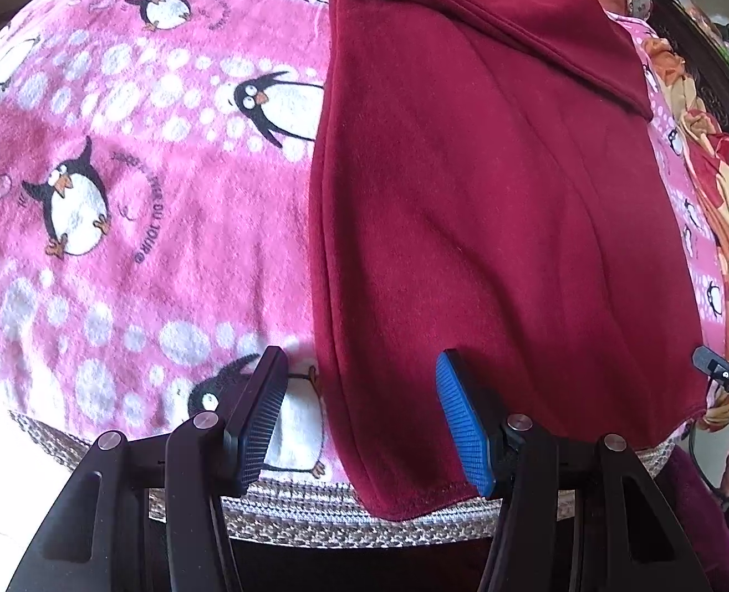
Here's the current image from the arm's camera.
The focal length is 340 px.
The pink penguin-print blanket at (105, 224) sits 11 centimeters from the camera.
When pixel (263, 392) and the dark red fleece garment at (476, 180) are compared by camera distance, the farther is the dark red fleece garment at (476, 180).
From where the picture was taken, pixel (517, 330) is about 14 centimeters away.
